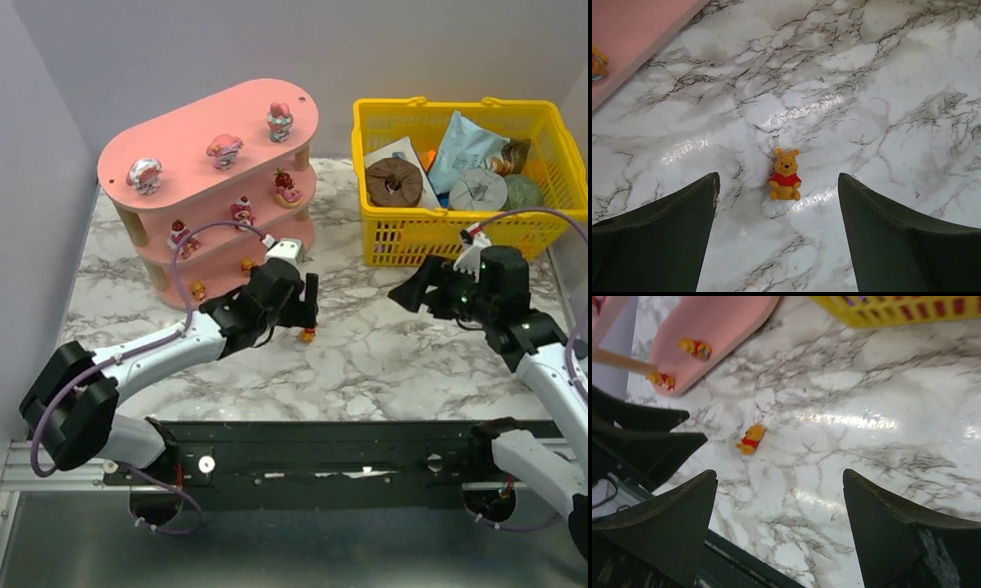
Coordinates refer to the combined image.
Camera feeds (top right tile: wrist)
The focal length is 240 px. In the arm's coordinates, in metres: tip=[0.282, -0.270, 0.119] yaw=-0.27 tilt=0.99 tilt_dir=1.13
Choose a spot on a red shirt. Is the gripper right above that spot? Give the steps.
Red shirt: pixel (785, 175)
Where the gripper would land: (757, 176)
Gap right in the picture ≈ 0.025 m
Gap up in the picture ≈ 0.001 m
Picture right, in the arm's axes = (cos(yaw), sin(yaw)) = (cos(-0.27), sin(-0.27)) = (0.964, -0.267)
Picture up, in the arm's axes = (-sin(yaw), cos(yaw)) = (0.267, 0.964)
Move = gap right × picture right + gap up × picture up = 0.025 × (0.964, -0.267) + 0.001 × (0.267, 0.964) = (0.024, -0.006) m
Goal = tip + move = (0.282, -0.270) + (0.024, -0.006) = (0.306, -0.276) m
Length of the move = √(0.024² + (-0.006)²) = 0.025 m
Lined up (within 0.02 m)? 0.025 ≥ 0.02, so no
